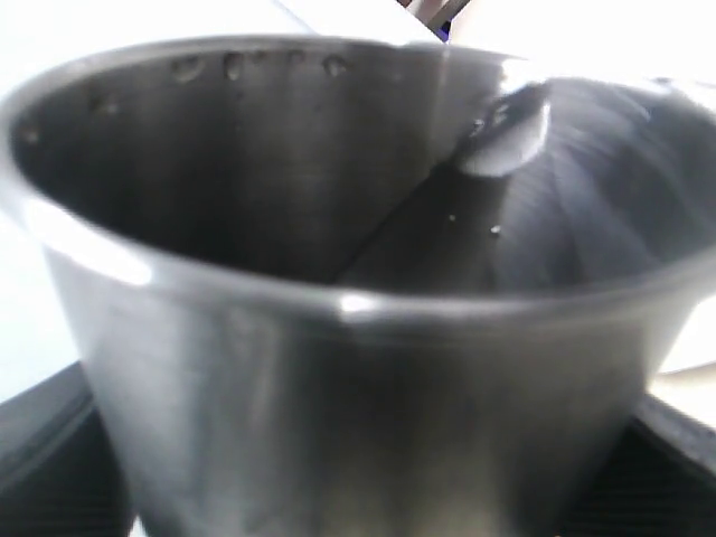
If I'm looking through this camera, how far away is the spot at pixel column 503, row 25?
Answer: Approximately 70.2 cm.
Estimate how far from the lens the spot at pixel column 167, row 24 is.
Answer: Approximately 53.2 cm.
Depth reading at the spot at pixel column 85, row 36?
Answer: Approximately 48.3 cm.
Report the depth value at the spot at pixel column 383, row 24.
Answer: Approximately 71.4 cm.
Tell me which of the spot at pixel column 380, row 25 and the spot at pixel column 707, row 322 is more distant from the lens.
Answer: The spot at pixel column 380, row 25.
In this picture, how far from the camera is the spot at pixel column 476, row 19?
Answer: Approximately 79.5 cm.
